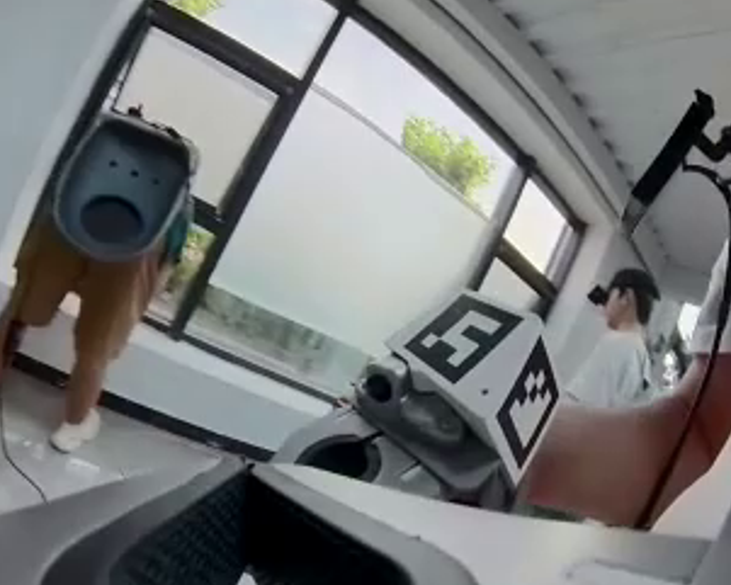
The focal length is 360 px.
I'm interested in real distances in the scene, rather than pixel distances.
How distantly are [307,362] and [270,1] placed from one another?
226.4 centimetres

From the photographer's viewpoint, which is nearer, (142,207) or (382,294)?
(142,207)

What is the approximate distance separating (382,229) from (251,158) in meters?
0.939

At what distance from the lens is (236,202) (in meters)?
1.923

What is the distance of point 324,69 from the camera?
77.97 inches

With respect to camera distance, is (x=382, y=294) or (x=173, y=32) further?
(x=382, y=294)

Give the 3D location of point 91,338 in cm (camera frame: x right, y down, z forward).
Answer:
(-85.3, 15.6, 93.5)

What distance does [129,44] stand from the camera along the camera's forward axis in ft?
4.712

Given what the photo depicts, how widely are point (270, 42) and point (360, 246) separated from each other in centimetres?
134.2

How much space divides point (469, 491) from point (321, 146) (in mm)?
2136

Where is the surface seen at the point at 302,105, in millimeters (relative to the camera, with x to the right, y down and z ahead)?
(-315, -1084, 1972)

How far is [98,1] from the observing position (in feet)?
3.673

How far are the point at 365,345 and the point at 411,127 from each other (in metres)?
1.469

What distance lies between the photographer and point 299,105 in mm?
1961

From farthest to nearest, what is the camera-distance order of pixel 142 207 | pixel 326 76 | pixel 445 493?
pixel 326 76
pixel 142 207
pixel 445 493

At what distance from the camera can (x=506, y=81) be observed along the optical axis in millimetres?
2233

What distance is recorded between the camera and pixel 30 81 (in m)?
1.058

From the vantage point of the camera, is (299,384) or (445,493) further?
(299,384)

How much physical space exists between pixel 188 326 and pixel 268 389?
623 millimetres

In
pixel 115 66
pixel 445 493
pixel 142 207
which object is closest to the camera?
pixel 445 493

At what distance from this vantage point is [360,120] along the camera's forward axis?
2.152 metres

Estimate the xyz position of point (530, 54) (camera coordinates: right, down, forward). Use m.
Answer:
(1.118, -1.446, 2.125)

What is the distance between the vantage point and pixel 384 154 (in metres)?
2.281
